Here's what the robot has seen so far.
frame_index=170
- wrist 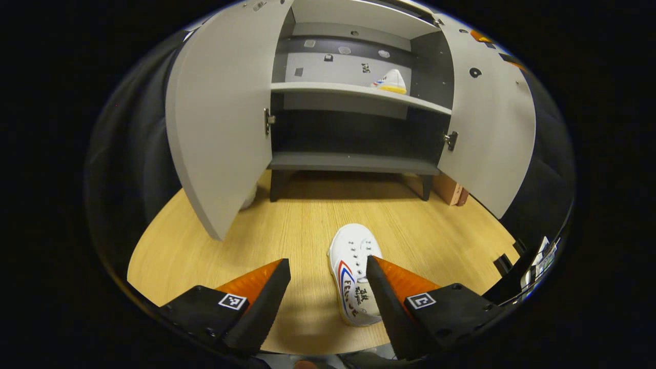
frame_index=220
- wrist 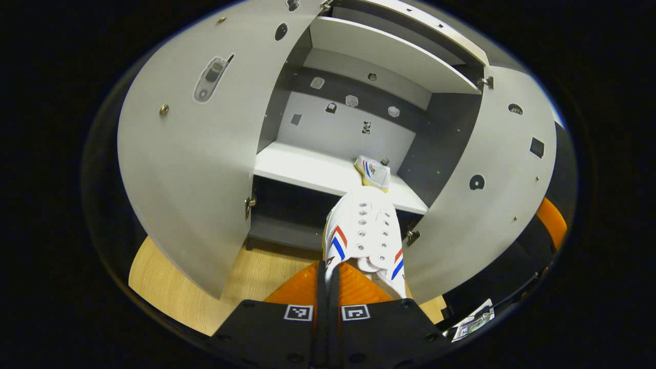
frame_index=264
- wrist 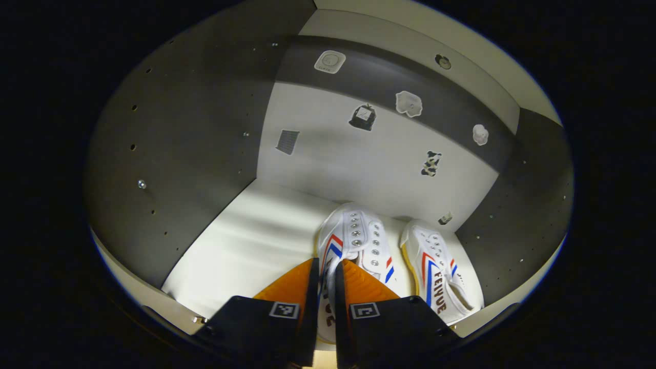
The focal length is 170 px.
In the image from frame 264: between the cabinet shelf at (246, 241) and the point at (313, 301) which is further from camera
cabinet shelf at (246, 241)

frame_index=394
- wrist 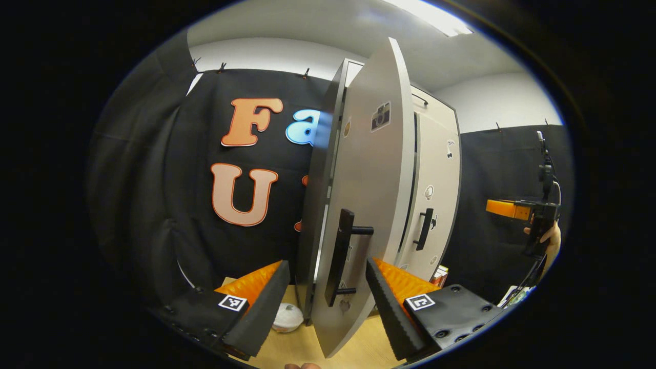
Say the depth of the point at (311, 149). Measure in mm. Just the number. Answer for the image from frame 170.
463

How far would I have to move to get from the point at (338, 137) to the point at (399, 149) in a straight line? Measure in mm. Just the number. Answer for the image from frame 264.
104

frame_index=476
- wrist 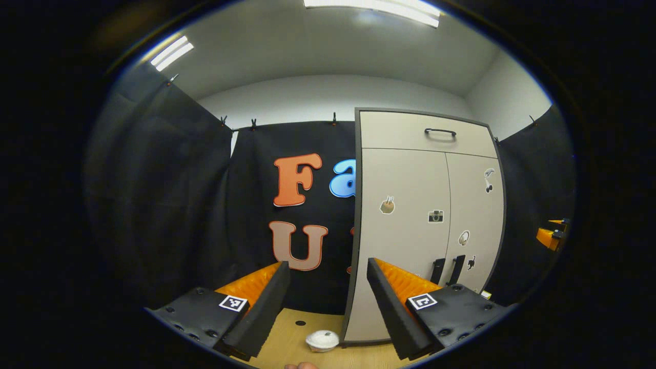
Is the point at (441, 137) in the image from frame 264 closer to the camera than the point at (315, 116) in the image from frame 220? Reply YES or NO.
YES

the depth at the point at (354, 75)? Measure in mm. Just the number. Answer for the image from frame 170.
441

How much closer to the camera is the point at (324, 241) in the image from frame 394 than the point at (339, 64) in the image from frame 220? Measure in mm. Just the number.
57

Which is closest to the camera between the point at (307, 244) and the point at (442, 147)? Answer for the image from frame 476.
point at (442, 147)

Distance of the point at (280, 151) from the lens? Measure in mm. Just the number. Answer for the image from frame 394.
641

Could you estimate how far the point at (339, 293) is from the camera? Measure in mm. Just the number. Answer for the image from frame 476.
649

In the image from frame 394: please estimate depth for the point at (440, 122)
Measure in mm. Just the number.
443

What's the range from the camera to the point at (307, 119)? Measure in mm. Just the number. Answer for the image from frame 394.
667

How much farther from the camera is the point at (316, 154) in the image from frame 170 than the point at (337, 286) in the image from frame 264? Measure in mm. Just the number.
340

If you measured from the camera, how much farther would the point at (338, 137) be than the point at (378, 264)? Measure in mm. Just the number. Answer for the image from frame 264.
106

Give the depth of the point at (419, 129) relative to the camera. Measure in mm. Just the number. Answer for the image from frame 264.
218

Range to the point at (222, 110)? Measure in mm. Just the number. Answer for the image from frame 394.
562

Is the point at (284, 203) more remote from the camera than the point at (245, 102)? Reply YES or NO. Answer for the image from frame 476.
NO

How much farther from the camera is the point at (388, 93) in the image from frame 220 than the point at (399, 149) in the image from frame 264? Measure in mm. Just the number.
233

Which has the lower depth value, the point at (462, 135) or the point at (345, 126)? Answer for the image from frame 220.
point at (462, 135)

